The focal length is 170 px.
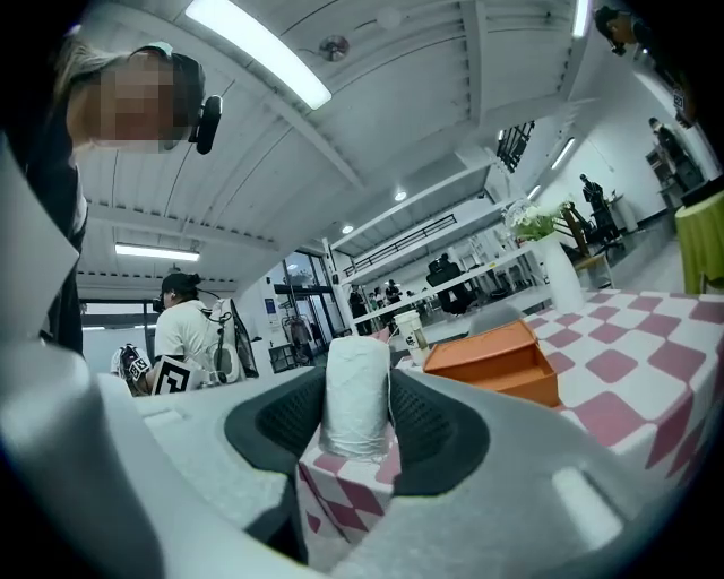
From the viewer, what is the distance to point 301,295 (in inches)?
223.96

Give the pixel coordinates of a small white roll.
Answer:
[356,395]

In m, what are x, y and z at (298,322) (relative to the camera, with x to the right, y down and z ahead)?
(-1.860, 1.184, 5.075)

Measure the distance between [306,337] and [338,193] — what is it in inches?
166.83

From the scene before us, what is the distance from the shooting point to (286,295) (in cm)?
522.9

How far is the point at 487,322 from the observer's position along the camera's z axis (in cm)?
75.4

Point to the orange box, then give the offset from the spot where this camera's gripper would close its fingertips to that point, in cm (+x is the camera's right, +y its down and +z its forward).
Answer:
(498,359), offset (27.6, 9.0, 15.1)

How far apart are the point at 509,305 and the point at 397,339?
3.807ft

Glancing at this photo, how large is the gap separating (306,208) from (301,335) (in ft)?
12.53

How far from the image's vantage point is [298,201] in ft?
7.49

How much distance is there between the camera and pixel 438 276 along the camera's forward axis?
2.34m

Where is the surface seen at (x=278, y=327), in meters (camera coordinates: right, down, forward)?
(-2.234, 1.205, 4.497)

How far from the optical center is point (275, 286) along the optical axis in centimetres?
498.2

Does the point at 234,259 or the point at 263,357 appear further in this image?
the point at 263,357

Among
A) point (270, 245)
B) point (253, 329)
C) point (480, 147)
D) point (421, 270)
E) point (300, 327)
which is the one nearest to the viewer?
point (480, 147)

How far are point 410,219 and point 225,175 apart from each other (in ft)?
7.04

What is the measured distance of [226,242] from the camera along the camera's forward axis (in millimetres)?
2156

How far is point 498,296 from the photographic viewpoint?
3111mm

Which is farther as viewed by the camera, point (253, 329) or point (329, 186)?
point (253, 329)
